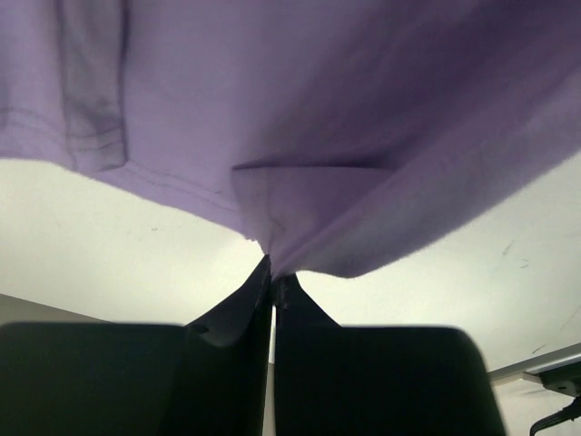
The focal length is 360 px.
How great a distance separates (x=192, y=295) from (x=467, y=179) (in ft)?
0.612

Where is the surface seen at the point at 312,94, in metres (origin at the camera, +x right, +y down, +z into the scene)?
(0.008, -0.044, 0.124)

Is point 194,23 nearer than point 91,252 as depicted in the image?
Yes

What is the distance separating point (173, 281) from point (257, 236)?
91 millimetres

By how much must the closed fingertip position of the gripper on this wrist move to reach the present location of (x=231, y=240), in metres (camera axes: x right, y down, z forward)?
(-0.026, -0.006, 0.045)

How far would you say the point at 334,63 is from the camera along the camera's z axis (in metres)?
0.115

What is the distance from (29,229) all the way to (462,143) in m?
0.229

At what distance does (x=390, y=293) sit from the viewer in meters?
0.223

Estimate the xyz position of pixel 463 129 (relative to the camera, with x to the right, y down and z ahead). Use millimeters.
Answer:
(63, -34, 130)

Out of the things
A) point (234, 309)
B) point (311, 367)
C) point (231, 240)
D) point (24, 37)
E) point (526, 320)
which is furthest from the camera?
point (526, 320)

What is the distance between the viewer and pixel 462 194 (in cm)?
15.0

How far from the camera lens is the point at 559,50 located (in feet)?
0.351

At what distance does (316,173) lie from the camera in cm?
15.0

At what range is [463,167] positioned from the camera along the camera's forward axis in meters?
0.139

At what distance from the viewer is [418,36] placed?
10.7cm

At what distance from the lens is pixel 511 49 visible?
108 millimetres

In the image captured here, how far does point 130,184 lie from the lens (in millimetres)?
168

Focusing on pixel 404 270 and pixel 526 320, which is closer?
pixel 404 270

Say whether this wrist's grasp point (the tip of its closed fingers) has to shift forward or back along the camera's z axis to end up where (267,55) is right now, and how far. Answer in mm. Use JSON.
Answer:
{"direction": "back", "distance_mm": 34}

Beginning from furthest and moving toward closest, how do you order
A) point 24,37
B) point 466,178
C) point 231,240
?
point 231,240 > point 466,178 > point 24,37

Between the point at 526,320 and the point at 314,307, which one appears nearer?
the point at 314,307

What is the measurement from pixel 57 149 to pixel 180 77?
0.190ft

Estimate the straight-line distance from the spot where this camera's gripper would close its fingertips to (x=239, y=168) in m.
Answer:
0.043

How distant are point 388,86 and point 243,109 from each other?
0.171ft

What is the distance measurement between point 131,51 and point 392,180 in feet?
0.351

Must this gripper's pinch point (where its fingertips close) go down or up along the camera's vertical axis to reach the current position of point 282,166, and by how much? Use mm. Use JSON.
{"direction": "up", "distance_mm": 40}

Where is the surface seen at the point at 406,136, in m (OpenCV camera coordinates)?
(0.044, -0.032, 0.134)
